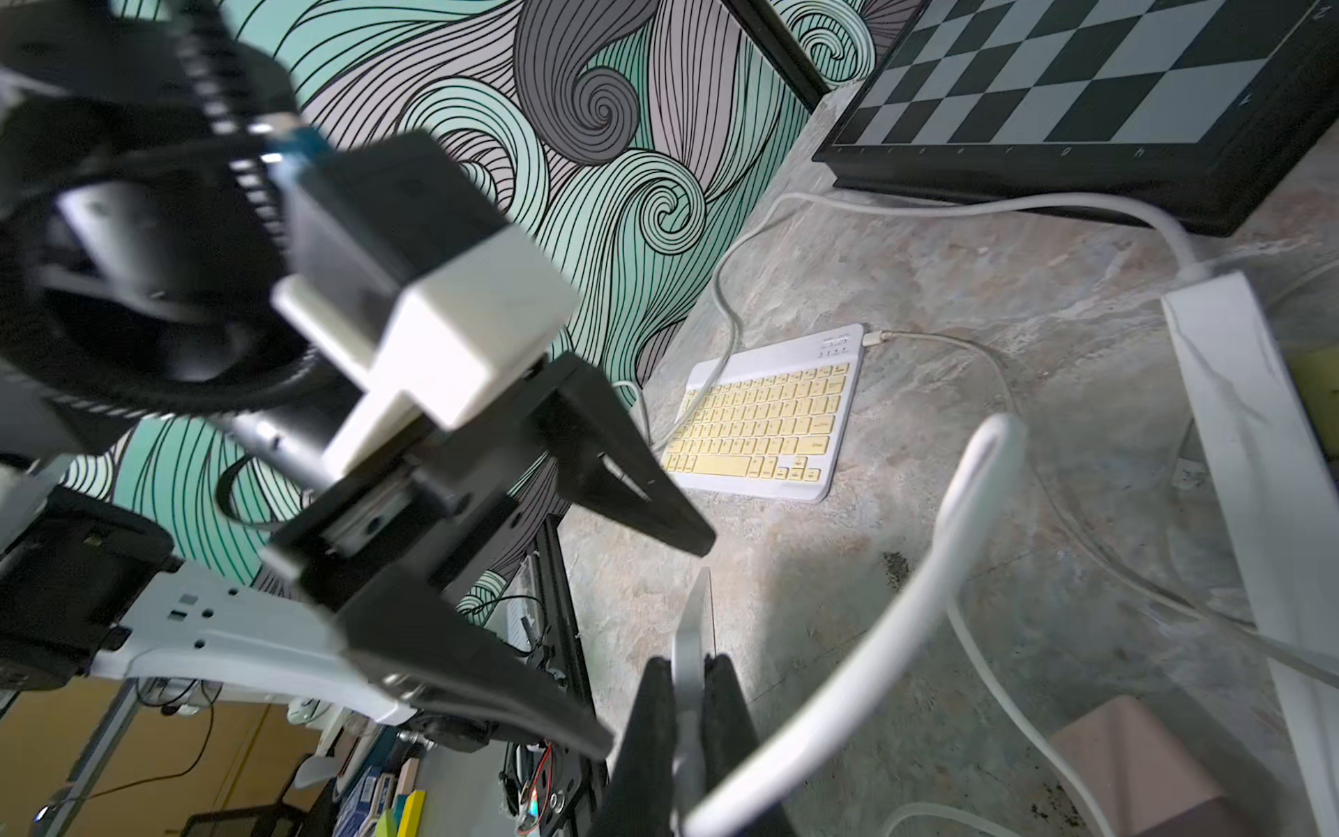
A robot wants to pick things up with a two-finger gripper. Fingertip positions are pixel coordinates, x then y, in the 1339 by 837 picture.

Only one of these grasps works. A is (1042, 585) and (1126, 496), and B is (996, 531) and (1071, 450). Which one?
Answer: A

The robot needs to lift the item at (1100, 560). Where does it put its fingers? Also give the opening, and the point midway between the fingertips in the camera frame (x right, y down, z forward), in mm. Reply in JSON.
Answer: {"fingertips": [[1086, 589], [1136, 545]], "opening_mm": 27, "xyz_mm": [189, 63, 207]}

